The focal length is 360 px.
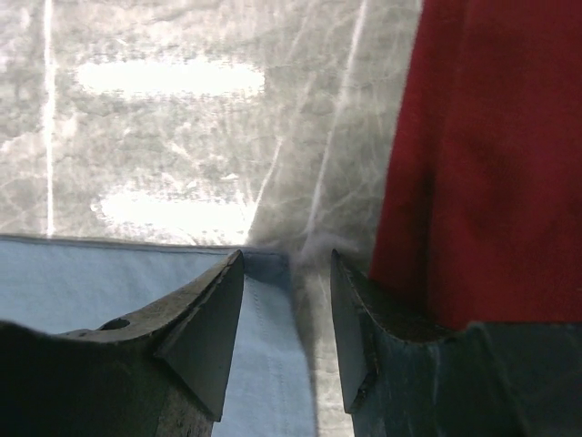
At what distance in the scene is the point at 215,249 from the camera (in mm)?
158

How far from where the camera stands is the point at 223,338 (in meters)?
0.112

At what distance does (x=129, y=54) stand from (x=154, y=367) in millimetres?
117

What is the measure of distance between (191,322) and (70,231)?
122mm

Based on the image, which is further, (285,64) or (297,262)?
(297,262)

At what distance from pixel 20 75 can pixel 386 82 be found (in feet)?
0.470

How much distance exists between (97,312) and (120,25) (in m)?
0.138

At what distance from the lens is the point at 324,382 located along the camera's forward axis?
177mm

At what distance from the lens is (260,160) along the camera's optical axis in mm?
139

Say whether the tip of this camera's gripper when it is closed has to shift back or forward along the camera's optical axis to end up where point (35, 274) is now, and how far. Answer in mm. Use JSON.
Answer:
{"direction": "forward", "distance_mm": 33}

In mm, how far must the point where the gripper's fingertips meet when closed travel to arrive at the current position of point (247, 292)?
28

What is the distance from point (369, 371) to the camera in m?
0.069

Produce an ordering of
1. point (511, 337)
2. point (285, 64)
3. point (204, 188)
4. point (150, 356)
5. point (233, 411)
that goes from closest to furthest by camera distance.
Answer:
point (511, 337)
point (150, 356)
point (285, 64)
point (204, 188)
point (233, 411)

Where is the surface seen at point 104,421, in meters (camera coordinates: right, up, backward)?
(-0.029, -0.030, -0.052)

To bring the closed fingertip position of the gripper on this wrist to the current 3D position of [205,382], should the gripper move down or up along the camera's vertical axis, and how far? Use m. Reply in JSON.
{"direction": "down", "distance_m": 0.025}

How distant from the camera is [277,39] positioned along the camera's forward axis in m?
0.122

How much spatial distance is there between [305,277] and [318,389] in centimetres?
6.6

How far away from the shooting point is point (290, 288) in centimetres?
15.9

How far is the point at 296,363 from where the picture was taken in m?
0.176

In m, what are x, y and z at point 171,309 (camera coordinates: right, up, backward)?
(-0.031, -0.023, -0.087)

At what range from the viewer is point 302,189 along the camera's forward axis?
0.141 meters

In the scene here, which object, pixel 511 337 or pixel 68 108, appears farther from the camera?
pixel 68 108

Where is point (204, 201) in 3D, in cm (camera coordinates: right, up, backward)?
(-3.9, 0.6, -15.0)

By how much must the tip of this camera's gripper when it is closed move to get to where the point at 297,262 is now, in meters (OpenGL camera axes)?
(0.005, -0.001, -0.005)

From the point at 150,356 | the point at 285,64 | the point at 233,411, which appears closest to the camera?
the point at 150,356
